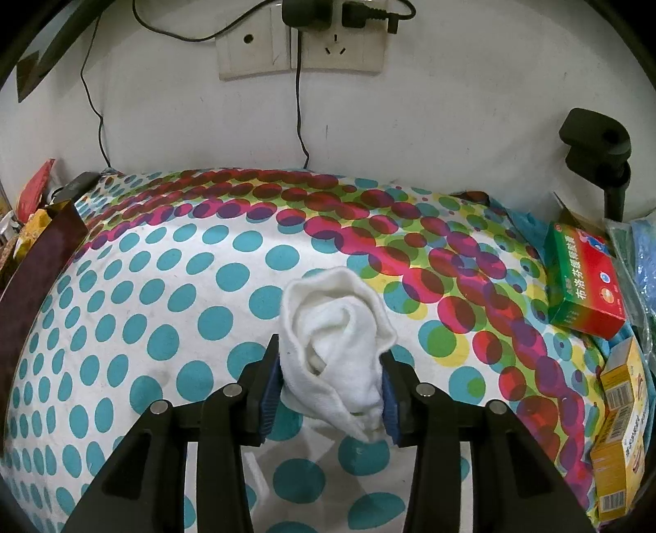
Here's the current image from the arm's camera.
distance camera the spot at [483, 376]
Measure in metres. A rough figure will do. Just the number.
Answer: 0.12
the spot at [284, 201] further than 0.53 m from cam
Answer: No.
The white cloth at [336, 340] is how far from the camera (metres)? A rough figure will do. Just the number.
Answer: 0.09
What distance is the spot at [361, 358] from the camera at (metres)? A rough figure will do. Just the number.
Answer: 0.09
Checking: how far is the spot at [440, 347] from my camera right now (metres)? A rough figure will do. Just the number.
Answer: 0.13
